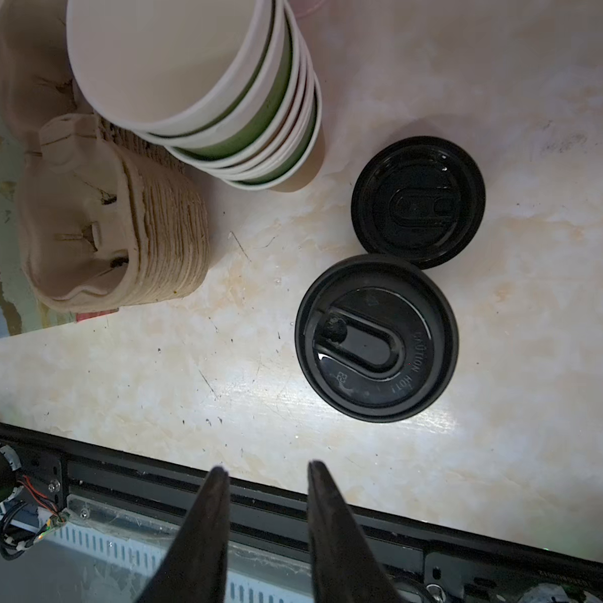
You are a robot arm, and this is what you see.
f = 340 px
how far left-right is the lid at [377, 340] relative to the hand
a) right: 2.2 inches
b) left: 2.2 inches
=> a) right: 2.2 inches
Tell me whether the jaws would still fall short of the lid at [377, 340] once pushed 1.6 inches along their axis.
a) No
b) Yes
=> b) Yes
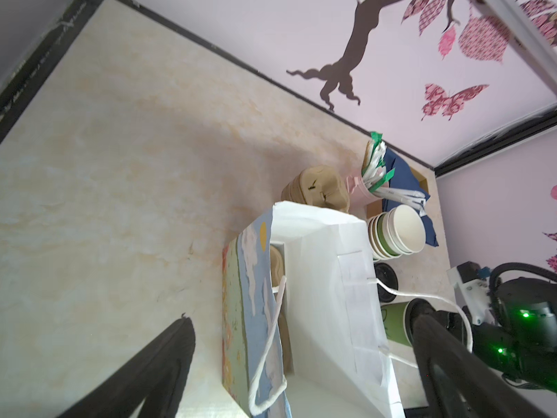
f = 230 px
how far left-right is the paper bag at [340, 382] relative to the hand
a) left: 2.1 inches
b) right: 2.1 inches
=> b) right: 2.1 inches
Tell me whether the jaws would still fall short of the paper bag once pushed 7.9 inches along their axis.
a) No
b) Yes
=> a) No
